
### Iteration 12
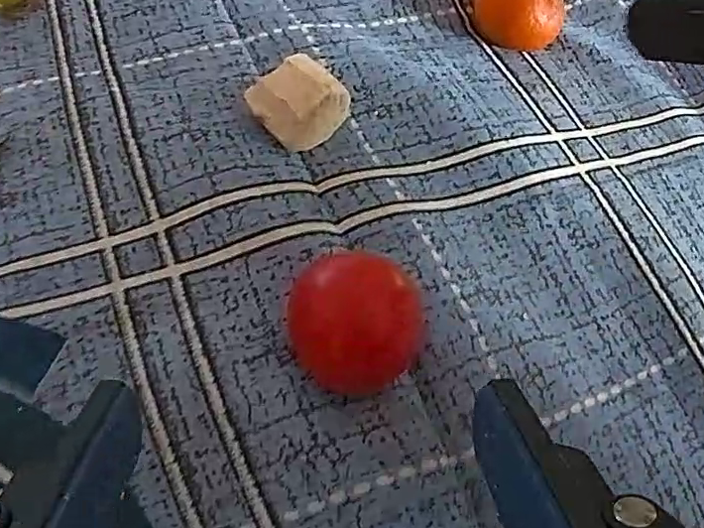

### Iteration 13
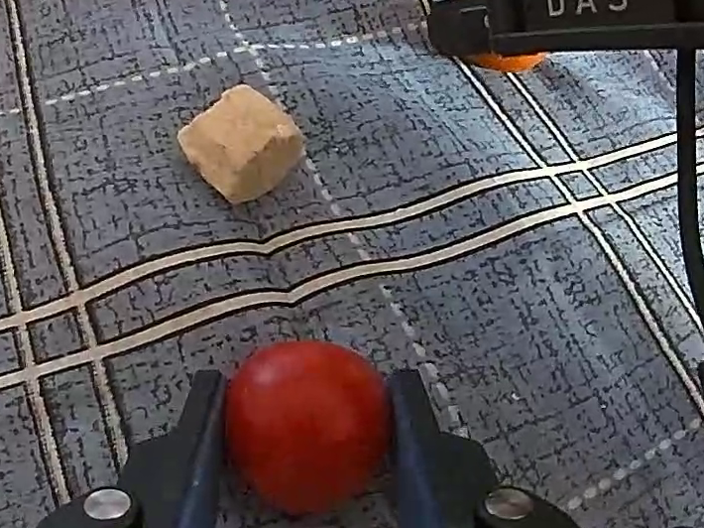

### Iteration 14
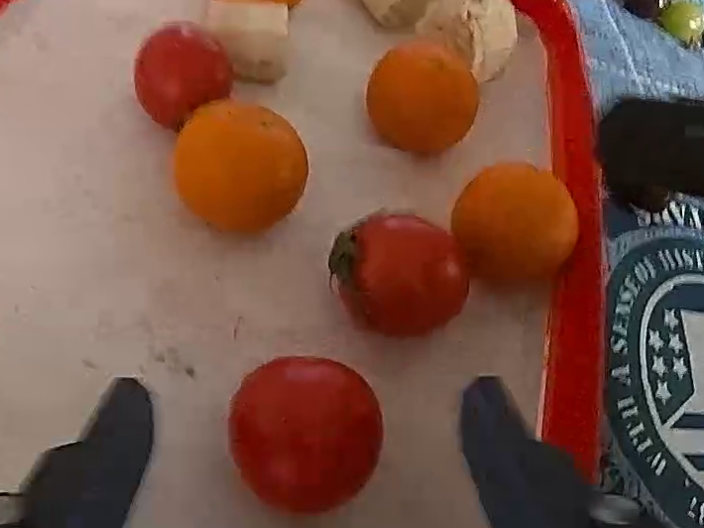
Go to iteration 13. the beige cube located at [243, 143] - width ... 2.6 cm
